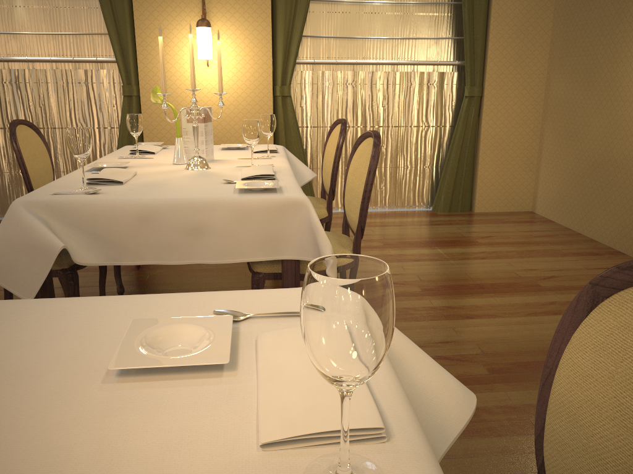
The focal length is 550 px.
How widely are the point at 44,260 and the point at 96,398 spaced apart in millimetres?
1269

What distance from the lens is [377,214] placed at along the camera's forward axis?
4992 millimetres

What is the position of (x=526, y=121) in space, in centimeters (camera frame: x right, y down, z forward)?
(188, -104, 491)

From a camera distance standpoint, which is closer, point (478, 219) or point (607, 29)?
point (607, 29)

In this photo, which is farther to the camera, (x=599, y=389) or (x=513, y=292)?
(x=513, y=292)

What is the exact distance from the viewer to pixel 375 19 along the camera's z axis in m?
4.75

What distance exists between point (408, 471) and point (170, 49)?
4415 millimetres

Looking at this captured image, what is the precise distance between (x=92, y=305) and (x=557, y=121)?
456 centimetres

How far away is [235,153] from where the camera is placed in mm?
3160

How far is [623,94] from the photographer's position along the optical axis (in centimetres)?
383

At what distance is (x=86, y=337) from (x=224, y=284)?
238cm

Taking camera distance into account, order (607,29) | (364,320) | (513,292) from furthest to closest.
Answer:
(607,29), (513,292), (364,320)

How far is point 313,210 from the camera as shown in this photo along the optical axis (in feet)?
6.48

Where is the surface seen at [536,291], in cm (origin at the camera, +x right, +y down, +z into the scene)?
(126, 31, 314)

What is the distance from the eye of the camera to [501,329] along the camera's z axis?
2.65 m

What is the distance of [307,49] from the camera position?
4758 mm

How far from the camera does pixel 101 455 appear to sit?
59 cm

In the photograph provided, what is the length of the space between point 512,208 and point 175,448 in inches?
195

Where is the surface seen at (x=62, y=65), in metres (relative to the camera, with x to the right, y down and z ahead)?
(-2.12, -1.44, 4.57)

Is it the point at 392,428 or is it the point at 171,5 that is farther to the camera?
the point at 171,5

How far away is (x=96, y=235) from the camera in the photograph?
1928mm

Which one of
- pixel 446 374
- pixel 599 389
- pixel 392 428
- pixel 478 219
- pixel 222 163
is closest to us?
pixel 392 428

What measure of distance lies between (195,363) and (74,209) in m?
1.36
